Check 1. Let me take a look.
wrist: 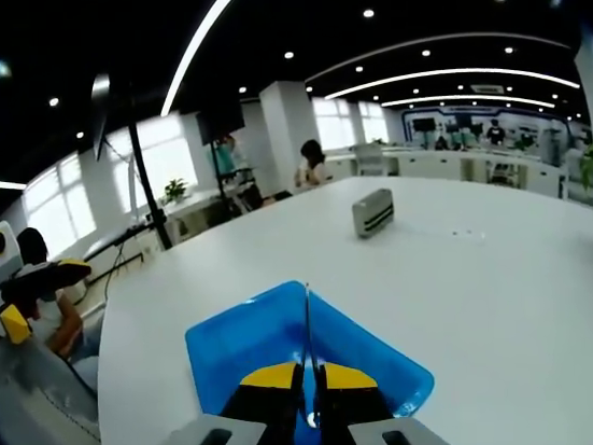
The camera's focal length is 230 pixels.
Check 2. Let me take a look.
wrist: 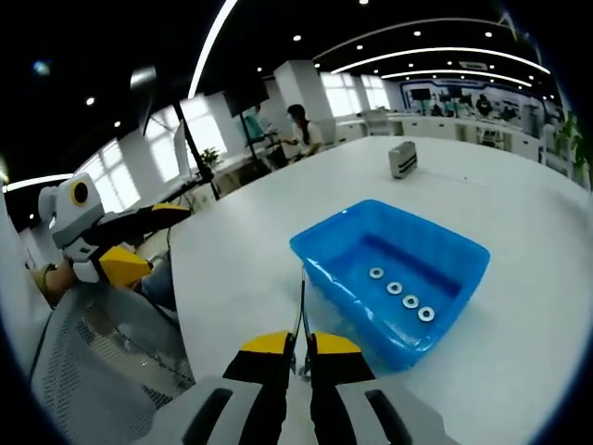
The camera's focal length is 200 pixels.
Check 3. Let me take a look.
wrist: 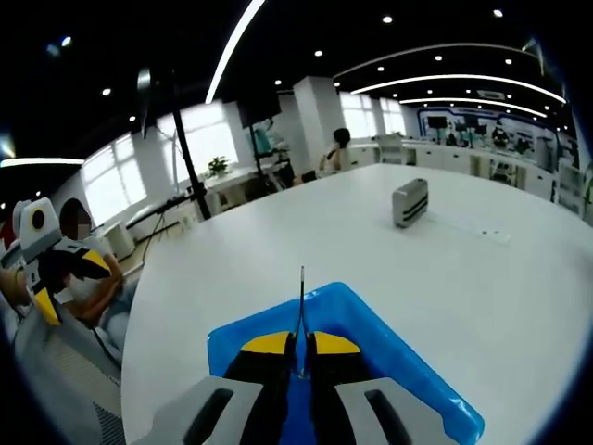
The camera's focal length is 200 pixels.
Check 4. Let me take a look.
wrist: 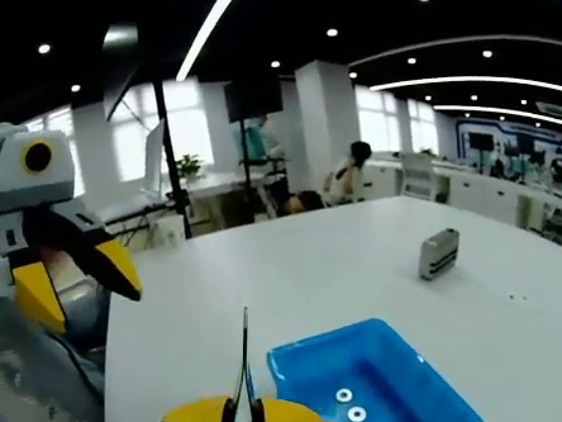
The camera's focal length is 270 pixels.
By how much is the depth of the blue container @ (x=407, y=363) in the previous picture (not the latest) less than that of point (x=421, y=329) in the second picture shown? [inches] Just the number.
1.7
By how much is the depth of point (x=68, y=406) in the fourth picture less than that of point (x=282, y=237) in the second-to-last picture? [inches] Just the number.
9.5
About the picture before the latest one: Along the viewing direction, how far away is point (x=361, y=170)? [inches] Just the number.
34.2
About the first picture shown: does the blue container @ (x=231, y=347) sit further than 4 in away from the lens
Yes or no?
yes
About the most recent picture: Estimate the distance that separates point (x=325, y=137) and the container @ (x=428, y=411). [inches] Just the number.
163.5
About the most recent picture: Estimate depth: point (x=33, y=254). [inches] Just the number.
4.4
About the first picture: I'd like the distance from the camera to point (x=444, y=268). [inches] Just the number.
10.1
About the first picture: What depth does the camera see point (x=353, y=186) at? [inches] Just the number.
36.8
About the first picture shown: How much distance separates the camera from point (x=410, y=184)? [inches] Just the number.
30.7
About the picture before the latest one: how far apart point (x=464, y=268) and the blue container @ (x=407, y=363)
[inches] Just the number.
7.5
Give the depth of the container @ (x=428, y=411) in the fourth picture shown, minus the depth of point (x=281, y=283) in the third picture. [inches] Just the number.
-4.4
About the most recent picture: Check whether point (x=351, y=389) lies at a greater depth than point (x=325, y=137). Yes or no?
no
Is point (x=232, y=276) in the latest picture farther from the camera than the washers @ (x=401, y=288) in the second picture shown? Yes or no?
yes
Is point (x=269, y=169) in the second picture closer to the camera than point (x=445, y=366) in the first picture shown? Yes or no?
no
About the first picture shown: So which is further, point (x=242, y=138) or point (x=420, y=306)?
point (x=242, y=138)
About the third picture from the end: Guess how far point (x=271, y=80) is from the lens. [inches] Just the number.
144.2
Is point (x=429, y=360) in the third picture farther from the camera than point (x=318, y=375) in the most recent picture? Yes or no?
no
